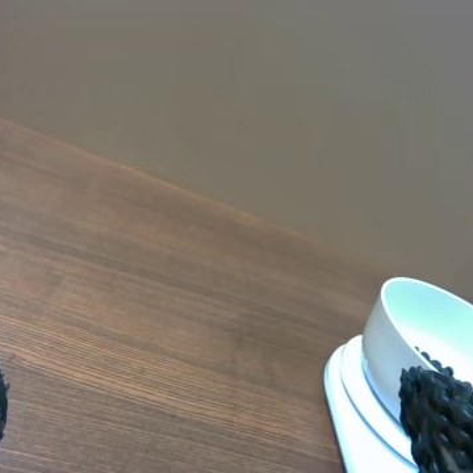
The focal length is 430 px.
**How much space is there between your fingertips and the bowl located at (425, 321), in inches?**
Estimated at 14.5 inches.

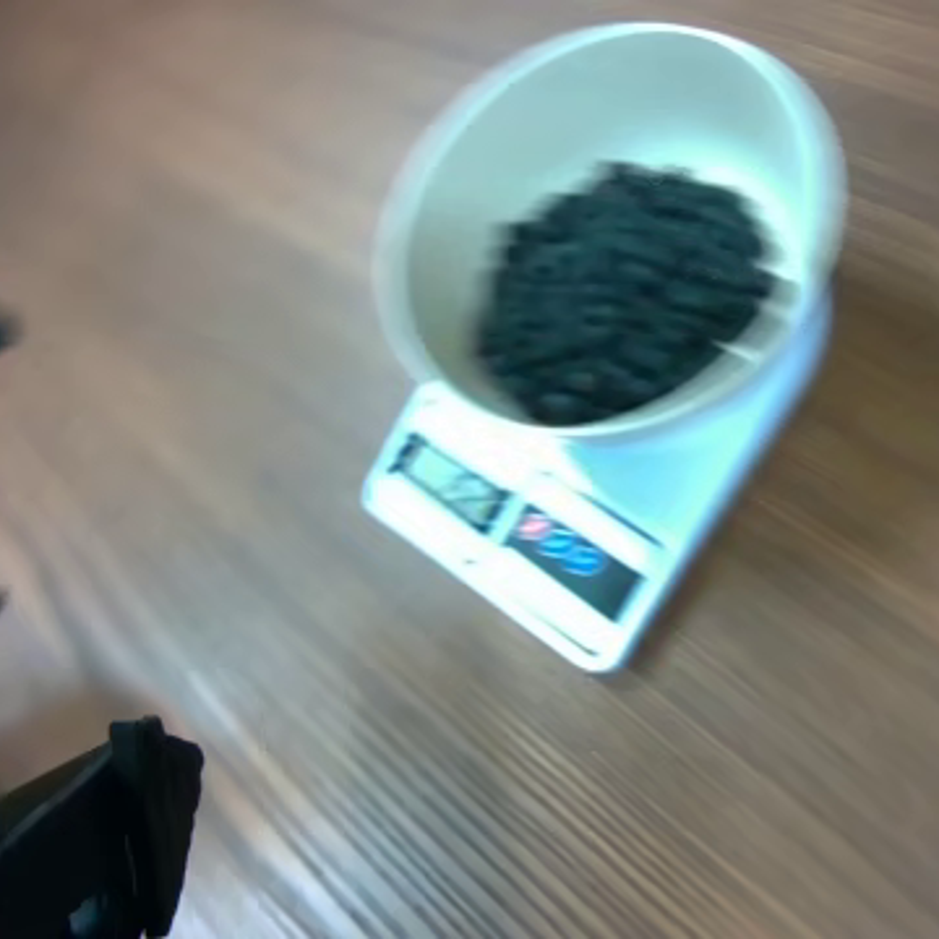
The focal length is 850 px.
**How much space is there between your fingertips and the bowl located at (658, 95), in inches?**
Estimated at 12.2 inches.

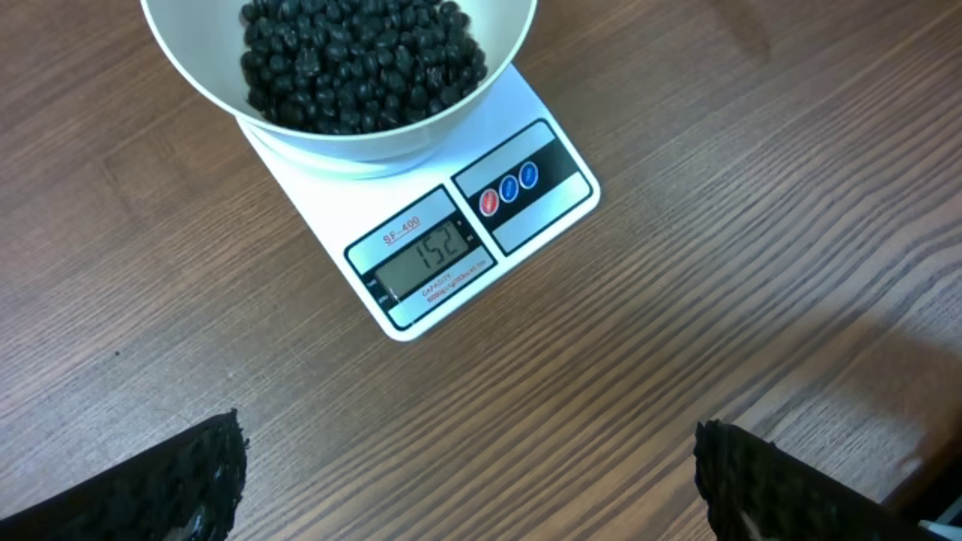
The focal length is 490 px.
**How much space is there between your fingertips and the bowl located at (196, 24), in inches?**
Estimated at 9.0 inches.

